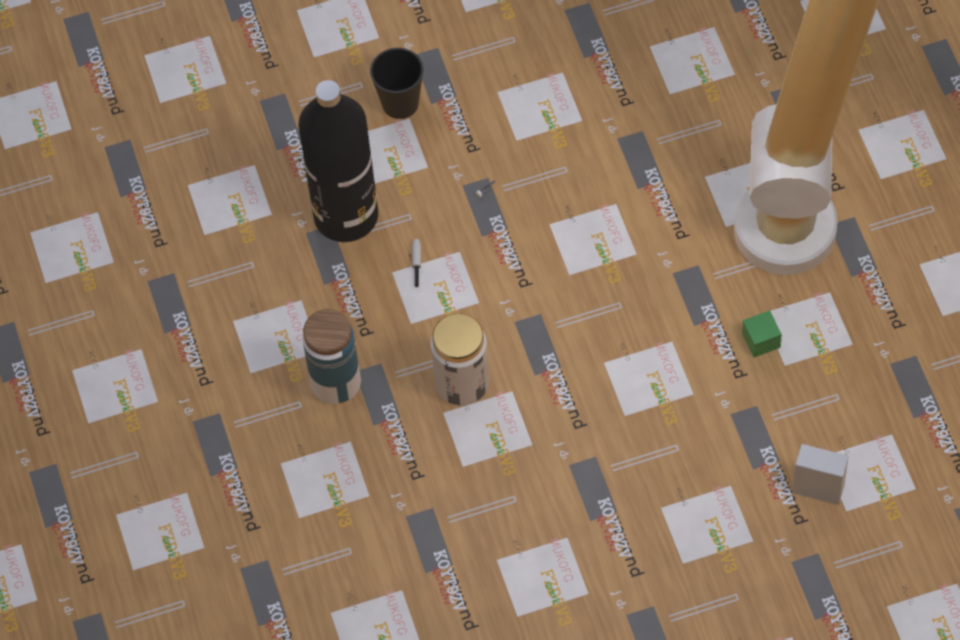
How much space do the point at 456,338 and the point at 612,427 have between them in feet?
0.805

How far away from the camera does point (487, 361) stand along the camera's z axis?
13.836 feet

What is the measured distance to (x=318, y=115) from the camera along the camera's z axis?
163.62 inches

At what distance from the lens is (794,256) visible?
14.139 feet

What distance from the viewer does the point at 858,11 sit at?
3.825m

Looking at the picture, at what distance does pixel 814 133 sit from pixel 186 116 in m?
0.917

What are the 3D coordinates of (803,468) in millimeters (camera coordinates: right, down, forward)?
(405, 186, 4115)

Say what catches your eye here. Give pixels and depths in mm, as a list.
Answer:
- cup (397, 81): 4480 mm
- box (820, 474): 4115 mm

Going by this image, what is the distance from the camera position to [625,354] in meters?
4.290

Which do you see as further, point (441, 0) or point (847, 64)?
point (441, 0)

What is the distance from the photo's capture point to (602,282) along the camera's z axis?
4342mm

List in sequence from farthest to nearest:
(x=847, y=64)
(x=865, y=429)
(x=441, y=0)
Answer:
1. (x=441, y=0)
2. (x=865, y=429)
3. (x=847, y=64)

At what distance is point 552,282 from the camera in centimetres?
434.5

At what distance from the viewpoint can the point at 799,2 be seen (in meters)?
4.538

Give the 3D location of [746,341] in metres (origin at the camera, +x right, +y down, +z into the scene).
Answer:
(0.348, 0.028, 4.287)

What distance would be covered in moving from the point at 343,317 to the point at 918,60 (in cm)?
90.8

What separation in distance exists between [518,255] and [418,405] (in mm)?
256

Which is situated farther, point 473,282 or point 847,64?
point 473,282
